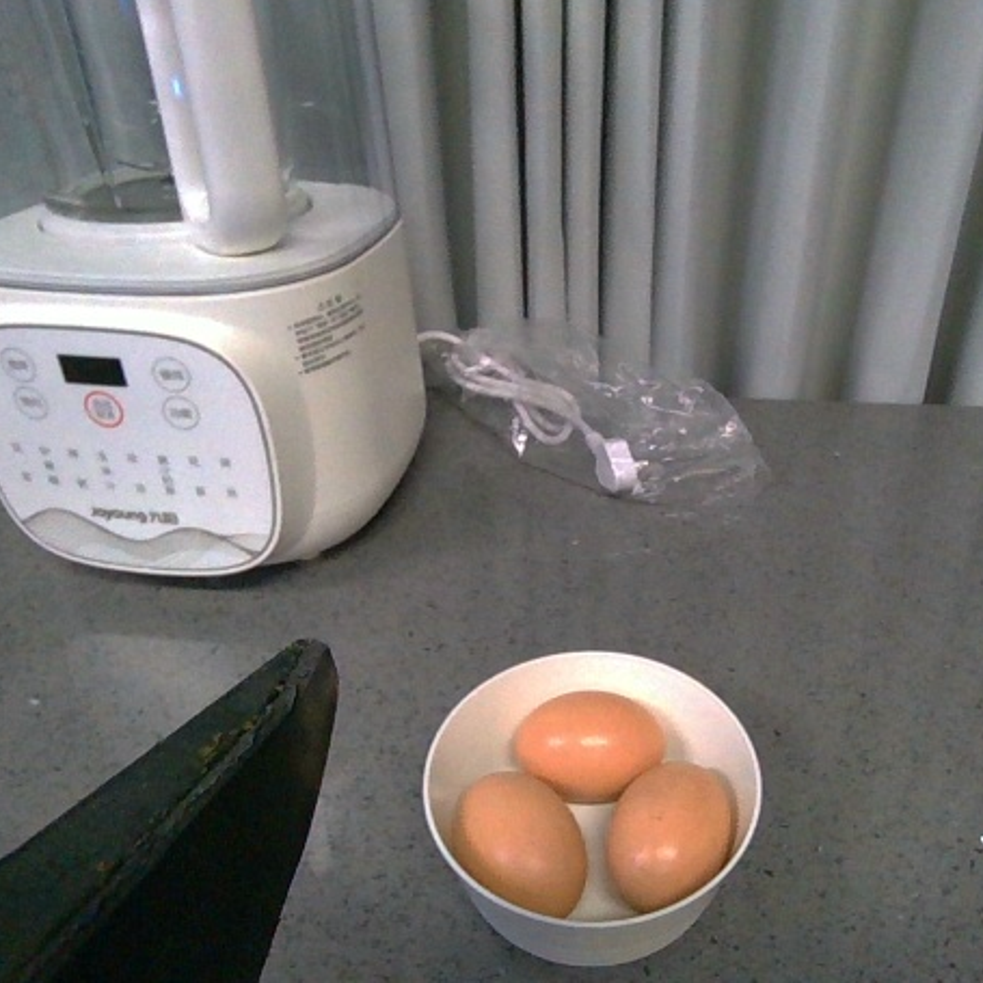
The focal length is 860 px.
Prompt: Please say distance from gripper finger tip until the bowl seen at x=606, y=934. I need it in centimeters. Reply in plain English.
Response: From the end effector fingertips to the bowl it is 19.5 centimetres.

